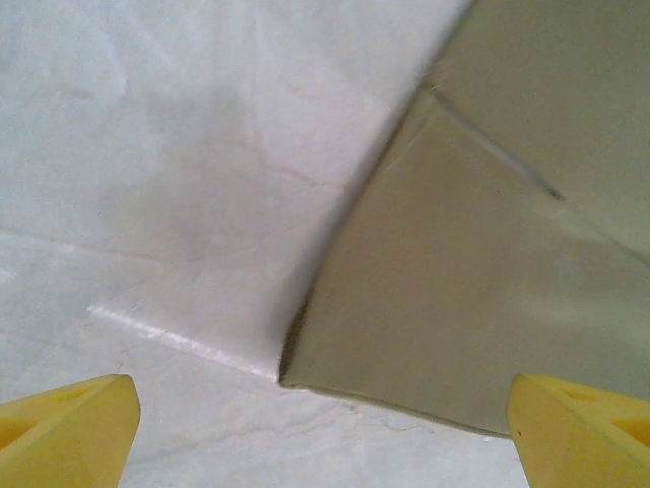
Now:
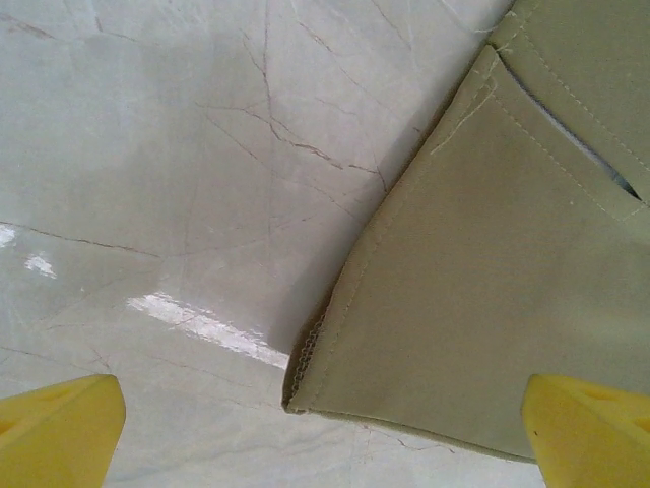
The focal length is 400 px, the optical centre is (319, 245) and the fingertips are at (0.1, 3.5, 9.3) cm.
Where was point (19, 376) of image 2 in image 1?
[59, 367]
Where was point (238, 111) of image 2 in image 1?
[232, 145]
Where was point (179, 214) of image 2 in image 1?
[188, 227]
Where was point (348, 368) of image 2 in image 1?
[333, 353]
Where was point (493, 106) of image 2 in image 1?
[433, 131]
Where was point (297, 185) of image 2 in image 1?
[282, 200]
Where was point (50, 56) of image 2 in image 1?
[91, 111]
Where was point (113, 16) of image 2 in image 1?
[137, 79]
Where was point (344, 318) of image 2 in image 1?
[326, 307]
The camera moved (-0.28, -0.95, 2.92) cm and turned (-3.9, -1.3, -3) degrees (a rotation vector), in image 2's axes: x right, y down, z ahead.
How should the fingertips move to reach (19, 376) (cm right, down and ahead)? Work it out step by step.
Same point in image 1: (59, 367)
Lens distortion: small
Without the rotation = (59, 367) rotated by (3.9, 1.3, 3) degrees = (71, 323)
Shift in y = 323 − 376 = -53 px
Pixels from centre = 323 − 245 = 78 px
Depth = (focal length × move down − pixels from centre × move ahead) / shift = (400 × (-0.95) − 78 × 2.92) / (-53) = (-380 − 227.76) / (-53) = -607.76 / (-53) = 11.5 cm
Right of the camera = (x − centre x) × depth / focal length = (19 − 319) × 11.5 / 400 = -8.6 cm
Down from the camera = (y − centre y) × depth / focal length = (376 − 245) × 11.5 / 400 = 3.8 cm
From the fingertips = (right, down, depth) − fingertips = (-8.6, 3.8, 11.5) − (0.1, 3.5, 9.3) = (-8.7, 0.3, 2.2) cm
Is that point where the fingertips would close? no
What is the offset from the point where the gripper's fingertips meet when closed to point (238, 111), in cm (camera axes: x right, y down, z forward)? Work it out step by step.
Same point in image 1: (232, 145)
Lens distortion: small
Without the rotation = (232, 145) rotated by (3.9, 1.3, 3) degrees = (246, 112)
Shift in x = 246 − 238 = 8 px, too small to triangulate
Depth by eye ≈ 10.7 cm
Right of the camera = (x − centre x) × depth / focal length = (238 − 319) × 10.7 / 400 = -2.2 cm
Down from the camera = (y − centre y) × depth / focal length = (111 − 245) × 10.7 / 400 = -3.6 cm
From the fingertips = (right, down, depth) − fingertips = (-2.2, -3.6, 10.7) − (0.1, 3.5, 9.3) = (-2.3, -7.1, 1.4) cm
Is that point where the fingertips would close? no
